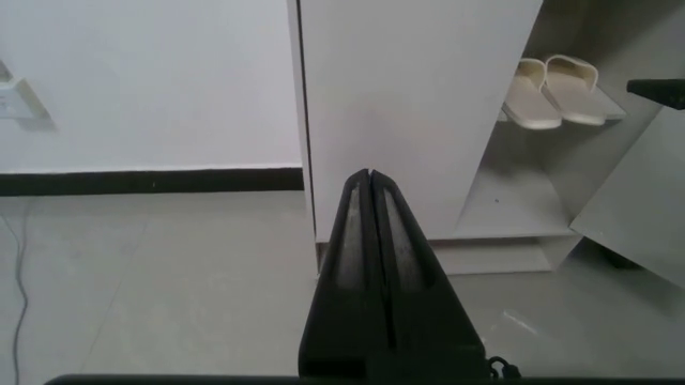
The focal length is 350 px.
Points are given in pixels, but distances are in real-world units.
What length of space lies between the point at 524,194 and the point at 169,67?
0.655 metres

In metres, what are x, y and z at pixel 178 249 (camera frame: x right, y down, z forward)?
(-0.312, 0.103, 0.675)

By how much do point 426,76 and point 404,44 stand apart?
0.141 ft

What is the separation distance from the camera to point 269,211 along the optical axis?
0.730 metres

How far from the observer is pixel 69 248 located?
0.674 m

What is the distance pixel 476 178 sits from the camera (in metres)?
0.632

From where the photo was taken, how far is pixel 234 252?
2.208 feet

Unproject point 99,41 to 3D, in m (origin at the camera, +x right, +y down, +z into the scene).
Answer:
(-0.380, -0.248, 0.545)

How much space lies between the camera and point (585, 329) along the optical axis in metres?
0.603

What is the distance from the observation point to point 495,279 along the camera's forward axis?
661 mm

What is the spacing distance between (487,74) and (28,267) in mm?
839

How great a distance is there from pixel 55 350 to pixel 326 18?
0.660 meters

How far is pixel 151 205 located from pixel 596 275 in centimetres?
92.2

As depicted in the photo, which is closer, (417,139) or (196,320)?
(417,139)

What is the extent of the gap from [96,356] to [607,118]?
2.745 ft

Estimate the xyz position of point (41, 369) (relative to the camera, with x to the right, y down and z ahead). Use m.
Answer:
(-0.469, 0.274, 0.542)

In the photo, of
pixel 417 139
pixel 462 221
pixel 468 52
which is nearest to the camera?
pixel 468 52

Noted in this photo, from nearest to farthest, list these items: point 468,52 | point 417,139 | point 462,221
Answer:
point 468,52, point 417,139, point 462,221

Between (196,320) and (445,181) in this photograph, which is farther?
(196,320)

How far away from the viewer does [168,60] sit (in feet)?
1.869

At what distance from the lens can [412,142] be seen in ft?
1.359

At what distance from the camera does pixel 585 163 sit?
53.9 cm
